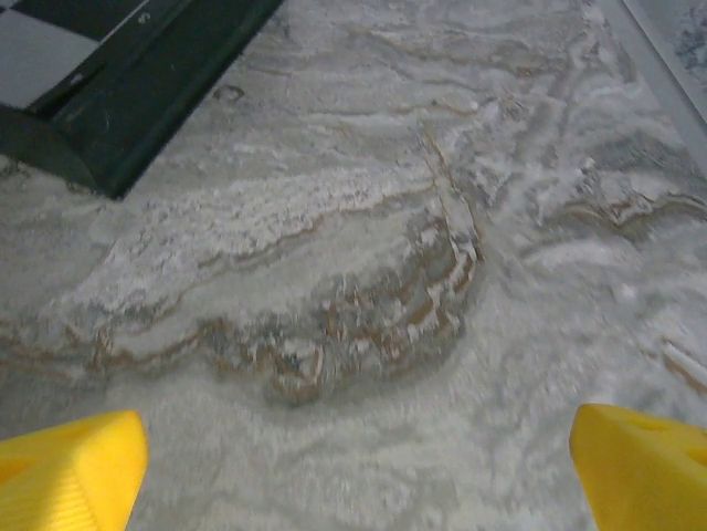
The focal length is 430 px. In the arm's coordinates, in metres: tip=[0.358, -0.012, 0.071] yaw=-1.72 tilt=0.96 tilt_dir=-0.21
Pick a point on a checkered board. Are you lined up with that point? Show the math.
Checkered board: at (52, 39)
Where the gripper would land if lowered vertically: (344, 456)
Error right in the image ≈ -0.112 m
Error up in the image ≈ 0.137 m
Image right, in the arm's axes = (cos(yaw), sin(yaw)) = (cos(-1.72), sin(-1.72)) = (-0.149, -0.989)
Image up, in the arm's axes = (-sin(yaw), cos(yaw)) = (0.989, -0.149)
Move = error right × image right + error up × image up = -0.112 × (-0.149, -0.989) + 0.137 × (0.989, -0.149) = (0.152, 0.090) m
Goal = tip + move = (0.358, -0.012) + (0.152, 0.090) = (0.510, 0.078) m
Length of the move = √(0.152² + 0.090²) = 0.177 m
Lined up (within 0.02 m)? 0.177 ≥ 0.02, so no
